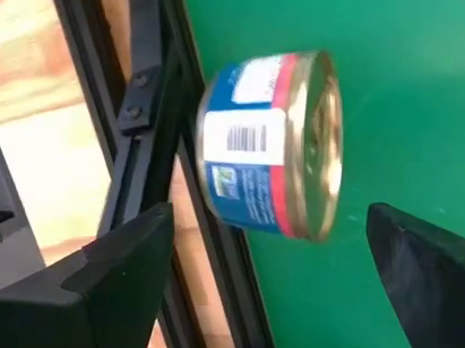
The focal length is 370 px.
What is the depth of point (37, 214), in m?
0.298
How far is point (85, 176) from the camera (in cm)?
27.0
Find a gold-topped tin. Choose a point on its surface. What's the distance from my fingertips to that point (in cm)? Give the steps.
Where the fingertips would meet: at (272, 217), depth ~ 11.0 cm
Gold-topped tin: at (276, 145), depth ~ 13.5 cm
Forward = object depth - fingertip depth = 13.5 - 11.0 = 2.5 cm
Right of the fingertips ~ 0.4 cm
Down from the fingertips ~ -2.2 cm
Straight-line distance = sqrt(forward**2 + right**2 + down**2) = sqrt(2.5**2 + 0.4**2 + (-2.2)**2) = 3.4 cm
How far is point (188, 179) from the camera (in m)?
0.226
